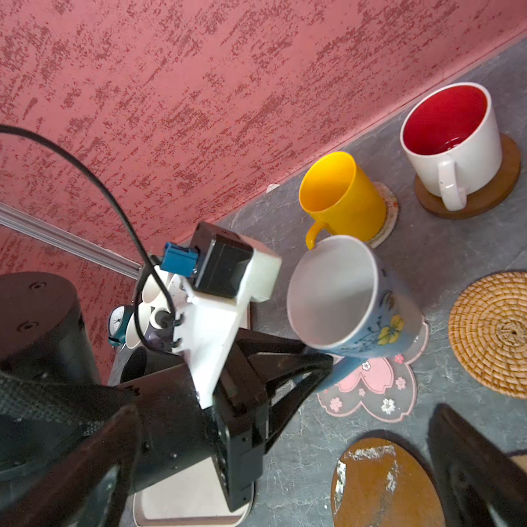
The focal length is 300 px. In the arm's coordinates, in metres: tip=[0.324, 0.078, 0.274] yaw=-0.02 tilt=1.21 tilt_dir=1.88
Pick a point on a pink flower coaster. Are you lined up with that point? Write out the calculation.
Pink flower coaster: pixel (374, 392)
Spot straight below the gripper: (468, 457)
Error right in the image ≈ -0.074 m
Error up in the image ≈ 0.060 m
Image right, in the arm's axes = (cos(yaw), sin(yaw)) = (cos(-0.02), sin(-0.02)) = (1.000, -0.020)
Image up, in the arm's axes = (-sin(yaw), cos(yaw)) = (0.020, 1.000)
Move = error right · image right + error up · image up = -0.074 · (1.000, -0.020) + 0.060 · (0.020, 1.000) = (-0.073, 0.061) m
Goal = tip + move = (0.324, 0.078) + (-0.073, 0.061) = (0.251, 0.139) m
Length of the move = √((-0.073)² + 0.061²) = 0.095 m
Lined up (within 0.02 m)? 0.095 ≥ 0.02, so no
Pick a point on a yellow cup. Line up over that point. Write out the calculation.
Yellow cup: pixel (356, 201)
Spot straight below the gripper: (468, 457)
Error right in the image ≈ -0.019 m
Error up in the image ≈ 0.234 m
Image right, in the arm's axes = (cos(yaw), sin(yaw)) = (cos(-0.02), sin(-0.02)) = (1.000, -0.020)
Image up, in the arm's axes = (-sin(yaw), cos(yaw)) = (0.020, 1.000)
Move = error right · image right + error up · image up = -0.019 · (1.000, -0.020) + 0.234 · (0.020, 1.000) = (-0.014, 0.234) m
Goal = tip + move = (0.324, 0.078) + (-0.014, 0.234) = (0.310, 0.312) m
Length of the move = √((-0.014)² + 0.234²) = 0.234 m
Lined up already (within 0.02 m)? 0.234 ≥ 0.02, so no
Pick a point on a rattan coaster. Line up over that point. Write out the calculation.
Rattan coaster: pixel (523, 335)
Spot straight below the gripper: (468, 457)
Error right in the image ≈ 0.074 m
Error up in the image ≈ 0.084 m
Image right, in the arm's axes = (cos(yaw), sin(yaw)) = (cos(-0.02), sin(-0.02)) = (1.000, -0.020)
Image up, in the arm's axes = (-sin(yaw), cos(yaw)) = (0.020, 1.000)
Move = error right · image right + error up · image up = 0.074 · (1.000, -0.020) + 0.084 · (0.020, 1.000) = (0.076, 0.083) m
Goal = tip + move = (0.324, 0.078) + (0.076, 0.083) = (0.400, 0.161) m
Length of the move = √(0.076² + 0.083²) = 0.113 m
Lined up already (within 0.02 m)? 0.113 ≥ 0.02, so no
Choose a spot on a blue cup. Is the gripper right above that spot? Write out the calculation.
Blue cup: pixel (388, 319)
Spot straight below the gripper: (468, 457)
Error right in the image ≈ 0.009 m, ignoring height (the point only appears left of the landing spot because of the viewpoint)
Error up in the image ≈ 0.066 m
Image right, in the arm's axes = (cos(yaw), sin(yaw)) = (cos(-0.02), sin(-0.02)) = (1.000, -0.020)
Image up, in the arm's axes = (-sin(yaw), cos(yaw)) = (0.020, 1.000)
Move = error right · image right + error up · image up = 0.009 · (1.000, -0.020) + 0.066 · (0.020, 1.000) = (0.010, 0.066) m
Goal = tip + move = (0.324, 0.078) + (0.010, 0.066) = (0.334, 0.144) m
Length of the move = √(0.010² + 0.066²) = 0.067 m
Lined up (within 0.02 m)? 0.067 ≥ 0.02, so no
